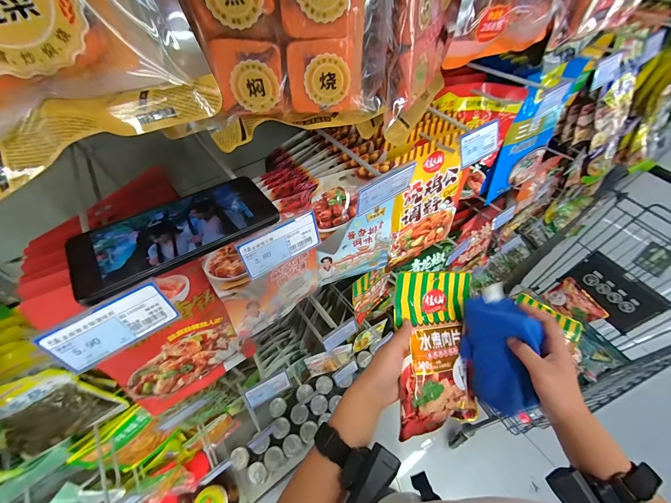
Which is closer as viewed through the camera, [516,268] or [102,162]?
[102,162]

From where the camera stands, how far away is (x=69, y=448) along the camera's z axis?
590mm

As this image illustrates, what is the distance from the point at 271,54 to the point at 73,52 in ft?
0.487

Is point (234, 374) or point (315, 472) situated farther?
point (234, 374)

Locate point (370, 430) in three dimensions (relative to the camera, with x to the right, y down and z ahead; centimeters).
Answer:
(4.2, 21.4, 34.0)

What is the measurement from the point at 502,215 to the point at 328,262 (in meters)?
0.576

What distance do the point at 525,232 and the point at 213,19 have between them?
1.793 metres

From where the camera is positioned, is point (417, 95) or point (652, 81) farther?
point (652, 81)

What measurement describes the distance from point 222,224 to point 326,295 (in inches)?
33.49

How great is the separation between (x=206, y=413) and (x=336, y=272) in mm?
535

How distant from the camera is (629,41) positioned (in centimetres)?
67.1

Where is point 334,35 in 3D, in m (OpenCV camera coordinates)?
(-0.001, -0.169, 0.222)

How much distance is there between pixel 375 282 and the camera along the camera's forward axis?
2.525ft

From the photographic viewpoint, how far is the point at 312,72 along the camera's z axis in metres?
0.239

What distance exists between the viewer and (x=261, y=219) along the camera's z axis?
0.266 m

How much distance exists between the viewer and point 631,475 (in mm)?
313

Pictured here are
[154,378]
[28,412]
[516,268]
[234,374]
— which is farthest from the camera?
[516,268]

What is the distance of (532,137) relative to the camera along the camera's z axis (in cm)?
62.3

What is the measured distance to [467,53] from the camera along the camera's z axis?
359 mm

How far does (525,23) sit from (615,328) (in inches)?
43.16

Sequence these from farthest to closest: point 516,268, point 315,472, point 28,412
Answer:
point 516,268 → point 28,412 → point 315,472

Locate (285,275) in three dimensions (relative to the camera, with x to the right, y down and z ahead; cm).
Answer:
(-7.1, 3.4, 40.2)

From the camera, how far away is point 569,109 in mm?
767
